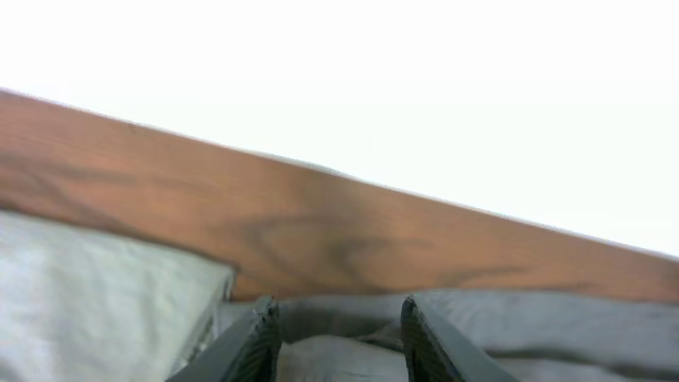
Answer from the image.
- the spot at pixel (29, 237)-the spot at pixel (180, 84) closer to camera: The spot at pixel (29, 237).
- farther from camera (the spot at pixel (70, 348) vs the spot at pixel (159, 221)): The spot at pixel (159, 221).
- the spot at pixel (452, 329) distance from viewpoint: 7.2 cm.
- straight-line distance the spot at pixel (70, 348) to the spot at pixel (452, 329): 24.9 cm.
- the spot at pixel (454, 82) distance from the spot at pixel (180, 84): 25.1 cm.
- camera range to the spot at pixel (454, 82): 28.1 cm.
